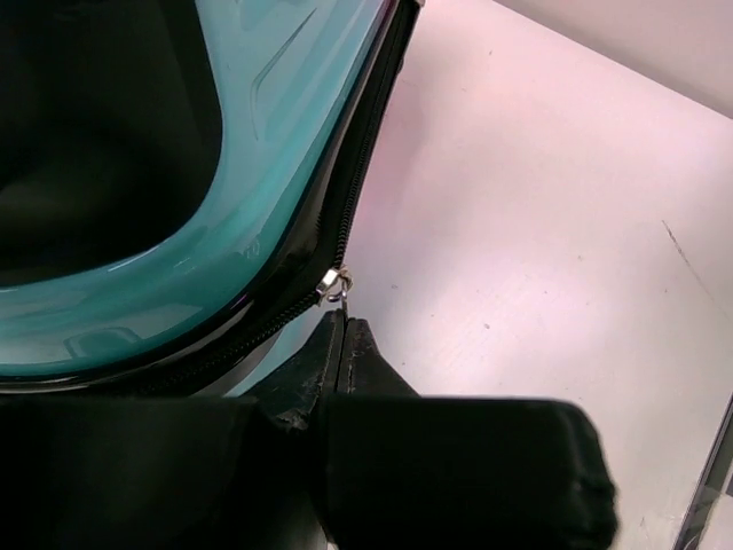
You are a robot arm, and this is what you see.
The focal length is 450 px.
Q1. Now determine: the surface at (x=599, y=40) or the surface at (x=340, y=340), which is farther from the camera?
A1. the surface at (x=599, y=40)

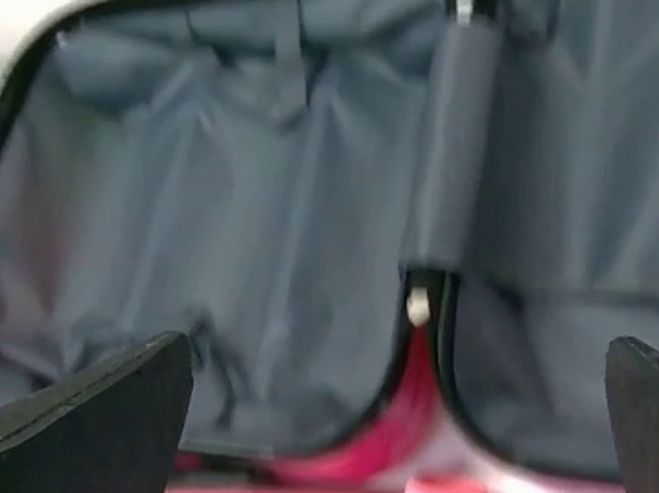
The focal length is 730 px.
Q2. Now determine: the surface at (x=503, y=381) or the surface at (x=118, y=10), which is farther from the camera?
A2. the surface at (x=118, y=10)

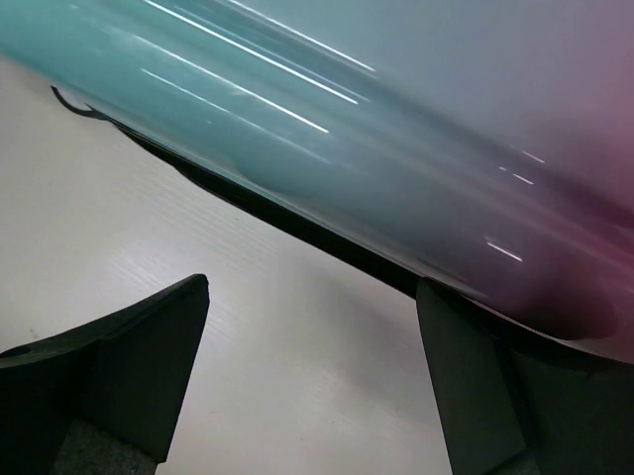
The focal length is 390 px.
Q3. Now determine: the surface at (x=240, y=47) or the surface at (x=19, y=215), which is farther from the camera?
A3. the surface at (x=19, y=215)

